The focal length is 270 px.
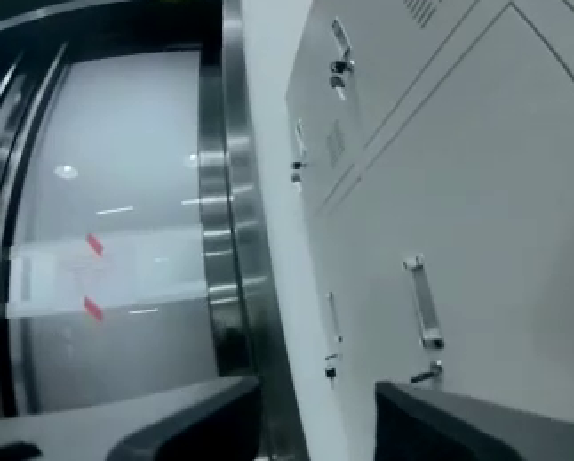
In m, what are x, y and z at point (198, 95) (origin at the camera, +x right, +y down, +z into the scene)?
(-0.402, -0.596, 1.116)

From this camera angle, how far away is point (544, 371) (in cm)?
13.1

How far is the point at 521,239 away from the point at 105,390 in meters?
1.001

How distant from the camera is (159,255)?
839mm

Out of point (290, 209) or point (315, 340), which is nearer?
point (315, 340)

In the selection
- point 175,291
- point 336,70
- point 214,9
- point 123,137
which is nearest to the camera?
point 336,70

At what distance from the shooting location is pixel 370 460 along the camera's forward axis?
1.323 ft

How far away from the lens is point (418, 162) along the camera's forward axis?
270mm

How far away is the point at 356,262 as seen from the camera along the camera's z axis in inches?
17.11

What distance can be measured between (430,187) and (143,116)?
116.2cm

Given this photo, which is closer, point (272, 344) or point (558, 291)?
point (558, 291)

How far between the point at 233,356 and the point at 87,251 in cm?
58.9

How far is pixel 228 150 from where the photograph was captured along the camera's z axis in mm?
758

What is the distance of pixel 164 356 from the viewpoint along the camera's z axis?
73.0 centimetres

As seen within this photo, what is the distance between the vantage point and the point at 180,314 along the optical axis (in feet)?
2.570

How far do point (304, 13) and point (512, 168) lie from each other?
4.938ft

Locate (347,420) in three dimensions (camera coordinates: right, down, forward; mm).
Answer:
(125, 425, 505)

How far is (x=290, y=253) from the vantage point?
2.226ft

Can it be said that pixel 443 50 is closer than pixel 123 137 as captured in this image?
Yes

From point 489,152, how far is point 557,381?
0.190 m

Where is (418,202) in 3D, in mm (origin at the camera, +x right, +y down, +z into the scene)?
(146, -33, 275)

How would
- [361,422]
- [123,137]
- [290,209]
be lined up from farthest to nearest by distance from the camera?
1. [123,137]
2. [290,209]
3. [361,422]

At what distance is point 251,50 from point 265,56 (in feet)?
0.208
